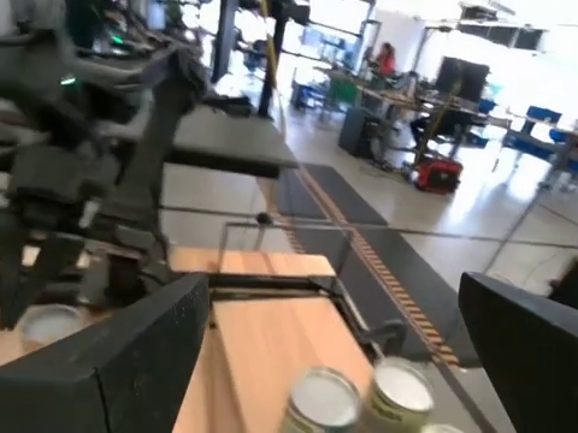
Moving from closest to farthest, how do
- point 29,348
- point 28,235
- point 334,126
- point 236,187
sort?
1. point 28,235
2. point 29,348
3. point 236,187
4. point 334,126

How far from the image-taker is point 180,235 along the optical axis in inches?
96.08

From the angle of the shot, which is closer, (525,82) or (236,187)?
(236,187)

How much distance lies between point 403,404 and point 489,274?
287.5 cm

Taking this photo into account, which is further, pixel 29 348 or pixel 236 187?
pixel 236 187

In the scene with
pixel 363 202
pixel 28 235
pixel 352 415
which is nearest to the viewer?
pixel 28 235

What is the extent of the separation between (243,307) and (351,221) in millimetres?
2628

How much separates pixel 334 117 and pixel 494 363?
5.61 metres

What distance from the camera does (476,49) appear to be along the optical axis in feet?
15.22

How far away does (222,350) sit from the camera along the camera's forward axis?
572 mm

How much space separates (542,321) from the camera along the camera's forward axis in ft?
0.24

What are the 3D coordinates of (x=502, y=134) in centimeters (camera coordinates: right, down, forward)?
(279.2, -107.6, 496.0)

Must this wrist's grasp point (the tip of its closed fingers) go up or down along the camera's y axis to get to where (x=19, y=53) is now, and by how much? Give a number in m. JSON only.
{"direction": "up", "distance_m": 0.145}

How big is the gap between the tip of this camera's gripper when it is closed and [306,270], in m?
0.70

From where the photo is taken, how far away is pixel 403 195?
13.531ft

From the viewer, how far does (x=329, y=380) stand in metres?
0.38

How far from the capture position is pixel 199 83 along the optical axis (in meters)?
0.62

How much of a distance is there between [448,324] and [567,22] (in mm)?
4157

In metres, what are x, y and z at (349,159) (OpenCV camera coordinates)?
(0.770, -0.717, 4.880)

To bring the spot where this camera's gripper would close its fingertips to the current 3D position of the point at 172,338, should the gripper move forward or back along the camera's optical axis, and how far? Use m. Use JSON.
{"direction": "back", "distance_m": 0.026}

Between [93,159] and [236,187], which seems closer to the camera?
[93,159]

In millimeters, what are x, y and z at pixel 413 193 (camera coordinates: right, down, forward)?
(1376, -258, 4241)

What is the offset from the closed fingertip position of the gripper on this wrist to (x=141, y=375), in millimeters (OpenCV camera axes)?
(-41, 9, -38)

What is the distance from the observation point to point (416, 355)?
6.265ft

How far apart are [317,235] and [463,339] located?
44.21 inches

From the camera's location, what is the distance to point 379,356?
0.61 m

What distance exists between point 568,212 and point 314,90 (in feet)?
11.30
